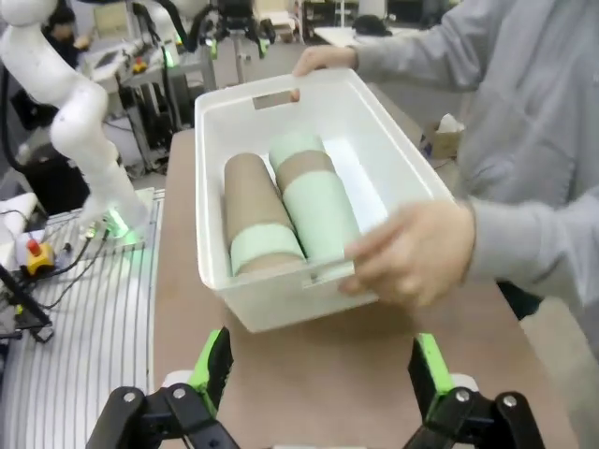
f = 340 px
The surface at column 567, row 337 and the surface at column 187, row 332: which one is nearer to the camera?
The surface at column 187, row 332.
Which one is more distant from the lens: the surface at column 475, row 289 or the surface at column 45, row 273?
The surface at column 45, row 273.
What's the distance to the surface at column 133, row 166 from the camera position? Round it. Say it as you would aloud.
Two hundred thirty-five centimetres.
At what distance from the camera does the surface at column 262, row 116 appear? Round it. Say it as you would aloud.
Fifty-four centimetres.
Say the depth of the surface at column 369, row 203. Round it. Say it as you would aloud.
Forty-seven centimetres.
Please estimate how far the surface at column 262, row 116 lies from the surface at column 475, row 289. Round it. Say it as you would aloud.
Forty-eight centimetres.
